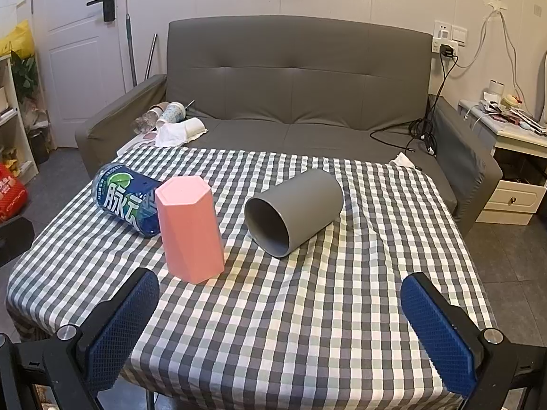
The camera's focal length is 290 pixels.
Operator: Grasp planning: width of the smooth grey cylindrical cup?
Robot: 0.066 m
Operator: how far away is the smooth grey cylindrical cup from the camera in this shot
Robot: 0.280 m
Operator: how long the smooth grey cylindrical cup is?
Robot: 0.117 m
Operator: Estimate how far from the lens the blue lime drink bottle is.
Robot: 0.307 m
